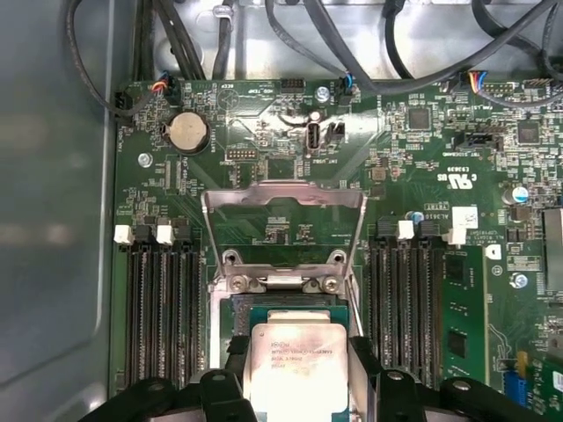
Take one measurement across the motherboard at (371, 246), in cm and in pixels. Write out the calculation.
Physical size ≈ 21.9 cm
Edge pixels: (114, 239), (556, 252)
Size in pixels = √((556 − 114)² + (252 − 239)²) = 442 px
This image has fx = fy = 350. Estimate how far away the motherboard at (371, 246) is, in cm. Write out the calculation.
Distance from the camera = focal length × physical size ÷ size in pixels = 350 × 21.9 ÷ 442 = 17.3 cm
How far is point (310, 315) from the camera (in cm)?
16.0
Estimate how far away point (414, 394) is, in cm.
9.7
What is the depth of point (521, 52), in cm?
19.6
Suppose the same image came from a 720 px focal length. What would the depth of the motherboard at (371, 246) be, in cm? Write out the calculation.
Distance from the camera = focal length × physical size ÷ size in pixels = 720 × 21.9 ÷ 442 = 35.7 cm
